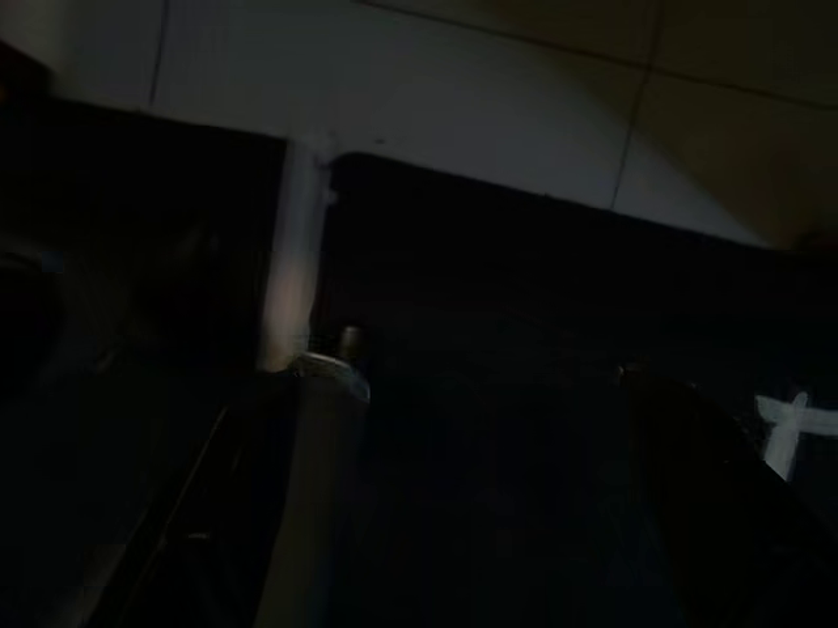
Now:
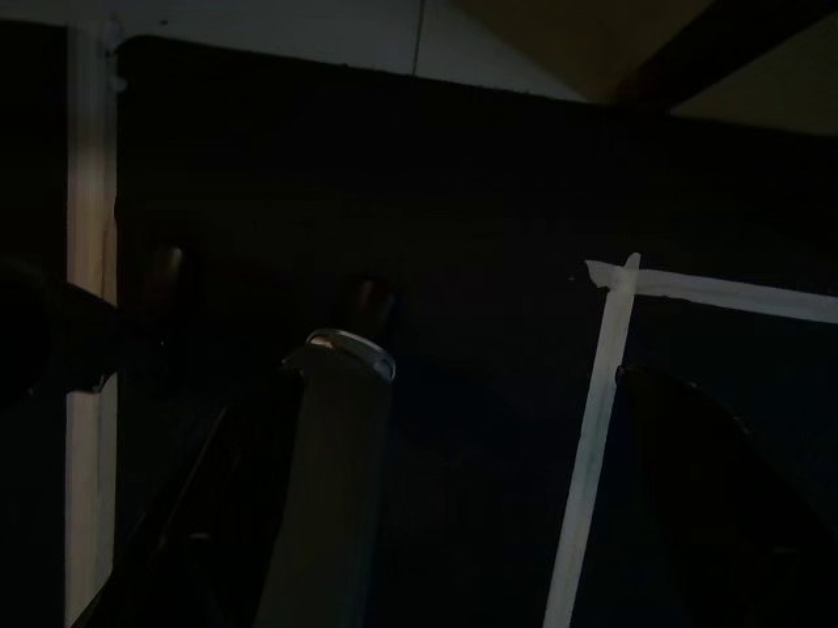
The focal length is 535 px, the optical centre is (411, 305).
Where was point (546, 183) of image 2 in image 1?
[726, 321]
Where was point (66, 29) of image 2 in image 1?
[286, 141]
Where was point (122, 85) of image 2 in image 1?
[333, 197]
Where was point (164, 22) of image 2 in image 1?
[380, 142]
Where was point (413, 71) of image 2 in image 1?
[611, 206]
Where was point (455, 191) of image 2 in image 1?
[639, 321]
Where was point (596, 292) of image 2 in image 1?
[763, 425]
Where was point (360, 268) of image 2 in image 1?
[542, 387]
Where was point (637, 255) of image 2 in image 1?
[804, 395]
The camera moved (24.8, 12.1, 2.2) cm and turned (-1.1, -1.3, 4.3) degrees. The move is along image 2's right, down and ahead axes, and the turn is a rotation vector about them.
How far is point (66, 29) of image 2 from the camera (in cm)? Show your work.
Match in image 1: (286, 141)
Lens distortion: small
Corrected for the turn = (286, 141) rotated by (1.1, 1.3, -4.3) degrees = (286, 140)
Disparity in x = 286 - 66 = 220 px
Pixels from centre = 286 - 411 = -125 px
Depth = (focal length * move right - pixels from centre * move ahead) / disparity = (535 * 24.8 - (-125) * 2.2) / 220 = (13268 - (-275)) / 220 = 13543 / 220 = 61.6 cm
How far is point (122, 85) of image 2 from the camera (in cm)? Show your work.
Match in image 1: (333, 197)
Lens distortion: small
Corrected for the turn = (333, 197) rotated by (1.1, 1.3, -4.3) degrees = (337, 192)
Disparity in x = 337 - 122 = 215 px
Pixels from centre = 337 - 411 = -74 px
Depth = (focal length * move right - pixels from centre * move ahead) / disparity = (535 * 24.8 - (-74) * 2.2) / 215 = (13268 - (-162.8)) / 215 = 13430.8 / 215 = 62.5 cm
